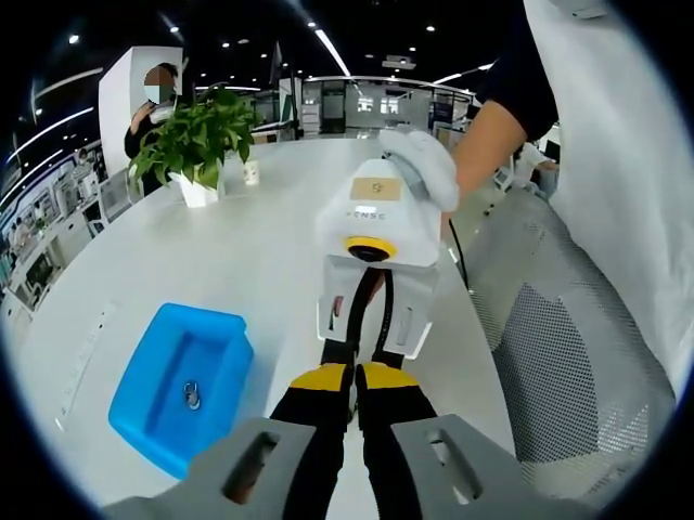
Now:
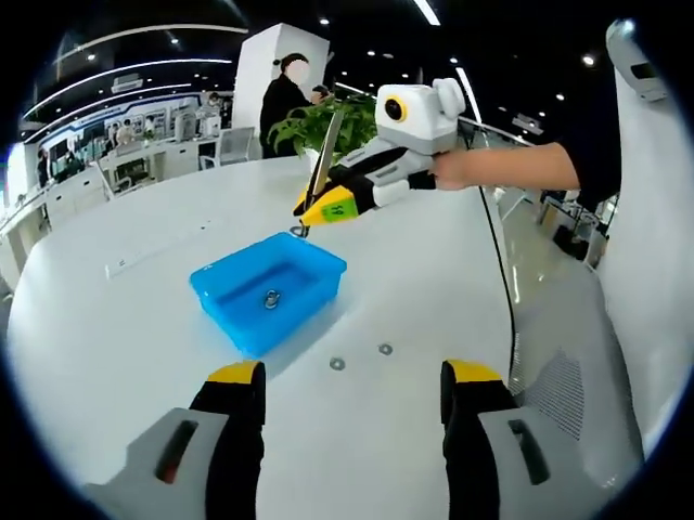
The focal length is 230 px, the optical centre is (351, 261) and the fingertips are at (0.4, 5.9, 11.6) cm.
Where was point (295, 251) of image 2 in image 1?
[187, 320]
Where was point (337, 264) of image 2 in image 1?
[235, 323]
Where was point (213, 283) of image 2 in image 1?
[131, 409]
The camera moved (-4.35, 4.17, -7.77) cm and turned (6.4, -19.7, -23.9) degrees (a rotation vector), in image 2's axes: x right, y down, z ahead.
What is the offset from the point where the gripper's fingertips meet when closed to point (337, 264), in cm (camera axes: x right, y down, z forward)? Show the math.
Match in image 1: (235, 323)
Lens distortion: noticeable, but triangulation still works here
With the camera's turn undone = (235, 323) rotated by (-6.4, 19.7, 23.9) degrees = (301, 309)
Parallax in y = 309 - 264 = 45 px
Pixels from centre = 309 - 261 = 48 px
Depth = (focal length * move down - pixels from centre * move ahead) / parallax = (230 * 4.17 - 48 * (-7.77)) / 45 = (959.1 - (-372.96)) / 45 = 1332.06 / 45 = 29.6 cm
Right of the camera = (x - centre x) * depth / focal length = (337 - 351) * 29.6 / 230 = -1.8 cm
Down from the camera = (y - centre y) * depth / focal length = (264 - 261) * 29.6 / 230 = 0.4 cm
Offset = (right, down, depth) - fingertips = (-1.8, 0.4, 29.6) - (0.4, 5.9, 11.6) = (-2.2, -5.5, 18.0) cm
Between the fingers? no
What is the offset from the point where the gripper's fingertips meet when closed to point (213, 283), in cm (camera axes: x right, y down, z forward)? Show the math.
Match in image 1: (131, 409)
Lens distortion: too large to triangulate
Depth by eye ~ 25.0 cm
Right of the camera ~ -17.4 cm
Down from the camera ~ 2.8 cm
Offset = (right, down, depth) - fingertips = (-17.4, 2.8, 25.0) - (0.4, 5.9, 11.6) = (-17.8, -3.1, 13.4) cm
Between the fingers? no
